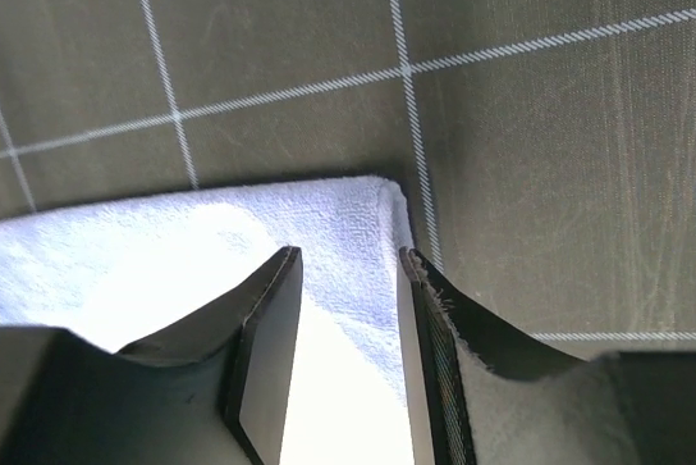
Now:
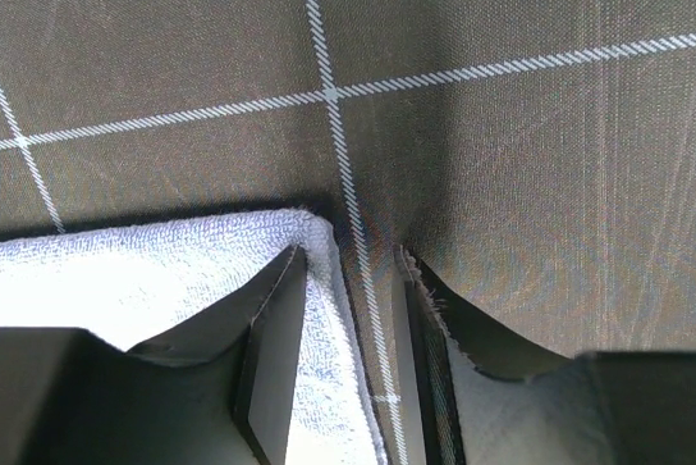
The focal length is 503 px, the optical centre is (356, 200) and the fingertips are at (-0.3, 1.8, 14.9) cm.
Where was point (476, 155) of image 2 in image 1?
[518, 114]
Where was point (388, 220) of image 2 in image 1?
[448, 171]
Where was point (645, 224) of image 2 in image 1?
[661, 169]
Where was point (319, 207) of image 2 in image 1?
[392, 167]
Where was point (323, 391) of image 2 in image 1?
[383, 338]
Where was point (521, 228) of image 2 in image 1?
[556, 175]
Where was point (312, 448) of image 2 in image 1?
[376, 384]
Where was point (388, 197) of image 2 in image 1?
[448, 152]
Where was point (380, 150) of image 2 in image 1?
[443, 113]
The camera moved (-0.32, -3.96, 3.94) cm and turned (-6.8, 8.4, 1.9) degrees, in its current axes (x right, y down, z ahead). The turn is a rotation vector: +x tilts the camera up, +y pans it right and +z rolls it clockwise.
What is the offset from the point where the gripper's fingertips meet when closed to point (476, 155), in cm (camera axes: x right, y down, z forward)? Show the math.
Match in image 1: (518, 114)
Lens distortion: small
With the camera's turn undone = (518, 114) rotated by (6.8, -8.4, -1.9) degrees = (439, 51)
Parallax in y = 51 - 155 = -104 px
Pixels from centre = 51 - 200 = -149 px
Depth = (focal length * move down - pixels from centre * move ahead) / parallax = (503 * (-3.96) - (-149) * 3.94) / (-104) = (-1991.88 - (-587.06)) / (-104) = -1404.82 / (-104) = 13.5 cm
Right of the camera = (x - centre x) * depth / focal length = (476 - 356) * 13.5 / 503 = 3.2 cm
Down from the camera = (y - centre y) * depth / focal length = (155 - 200) * 13.5 / 503 = -1.2 cm
Offset = (right, down, depth) - fingertips = (3.2, -1.2, 13.5) - (-0.3, 1.8, 14.9) = (3.5, -3.0, -1.4) cm
Would the fingertips close on that exact spot? no
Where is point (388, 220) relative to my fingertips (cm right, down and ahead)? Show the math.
Match in image 1: (448, 171)
Lens distortion: small
With the camera's turn undone = (448, 171) rotated by (6.8, -8.4, -1.9) degrees = (372, 109)
Parallax in y = 109 - 220 = -111 px
Pixels from centre = 109 - 200 = -91 px
Depth = (focal length * move down - pixels from centre * move ahead) / parallax = (503 * (-3.96) - (-91) * 3.94) / (-111) = (-1991.88 - (-358.54)) / (-111) = -1633.34 / (-111) = 14.7 cm
Right of the camera = (x - centre x) * depth / focal length = (388 - 356) * 14.7 / 503 = 0.9 cm
Down from the camera = (y - centre y) * depth / focal length = (220 - 200) * 14.7 / 503 = 0.6 cm
Offset = (right, down, depth) - fingertips = (0.9, 0.6, 14.7) - (-0.3, 1.8, 14.9) = (1.2, -1.2, -0.2) cm
Would the fingertips close on that exact spot? maybe
